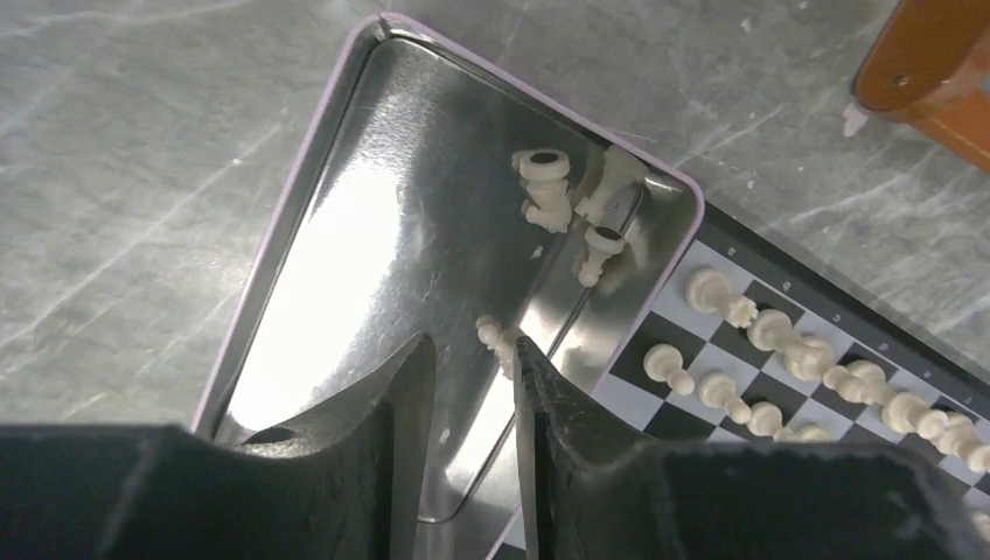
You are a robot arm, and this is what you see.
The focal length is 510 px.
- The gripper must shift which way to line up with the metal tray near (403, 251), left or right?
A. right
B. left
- B
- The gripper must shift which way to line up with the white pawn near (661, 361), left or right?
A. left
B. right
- B
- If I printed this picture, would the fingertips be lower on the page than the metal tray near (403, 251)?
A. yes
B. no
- A
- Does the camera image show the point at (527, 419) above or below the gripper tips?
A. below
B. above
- A
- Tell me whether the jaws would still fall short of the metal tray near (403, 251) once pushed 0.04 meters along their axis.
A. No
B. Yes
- B
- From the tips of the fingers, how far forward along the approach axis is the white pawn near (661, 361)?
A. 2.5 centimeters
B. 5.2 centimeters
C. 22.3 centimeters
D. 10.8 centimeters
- A
